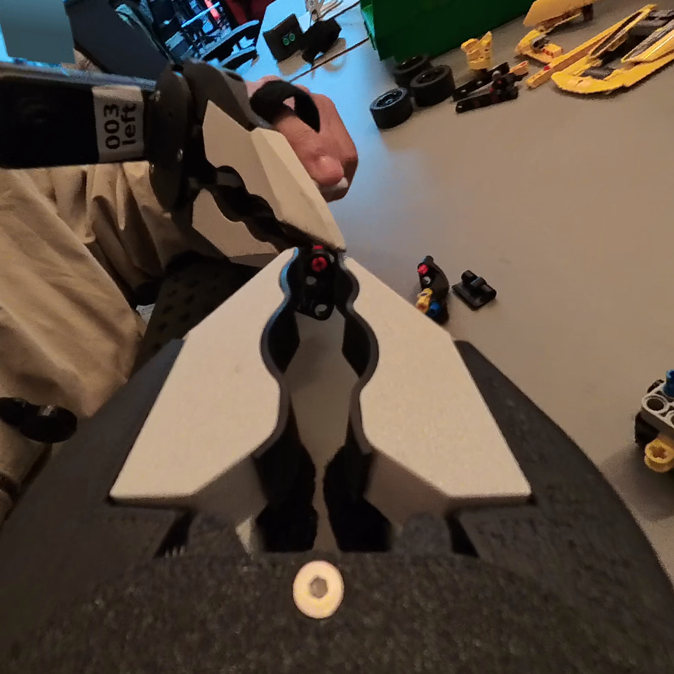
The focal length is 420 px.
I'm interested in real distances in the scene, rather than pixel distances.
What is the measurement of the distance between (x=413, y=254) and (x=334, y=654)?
10.56 inches

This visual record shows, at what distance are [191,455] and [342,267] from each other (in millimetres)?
70

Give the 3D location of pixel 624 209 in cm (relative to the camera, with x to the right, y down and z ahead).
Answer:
(16.7, -7.6, 24.1)

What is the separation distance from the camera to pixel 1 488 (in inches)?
10.05

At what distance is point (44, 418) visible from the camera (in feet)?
0.867

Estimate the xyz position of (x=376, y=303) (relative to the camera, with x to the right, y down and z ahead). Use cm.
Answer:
(1.0, -1.0, 10.7)

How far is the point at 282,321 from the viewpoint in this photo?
103 mm

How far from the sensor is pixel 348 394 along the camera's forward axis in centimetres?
24.3

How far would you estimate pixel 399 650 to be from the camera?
4.8 centimetres

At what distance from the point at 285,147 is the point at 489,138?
0.813 feet

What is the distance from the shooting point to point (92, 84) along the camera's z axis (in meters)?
0.192

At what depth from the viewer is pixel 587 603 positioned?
0.056 meters

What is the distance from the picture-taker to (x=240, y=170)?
17.3 cm

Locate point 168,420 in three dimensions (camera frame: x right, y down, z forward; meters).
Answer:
(-0.031, 0.015, 0.077)

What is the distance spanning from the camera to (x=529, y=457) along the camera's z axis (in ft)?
0.236

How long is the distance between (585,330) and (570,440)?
0.157 m
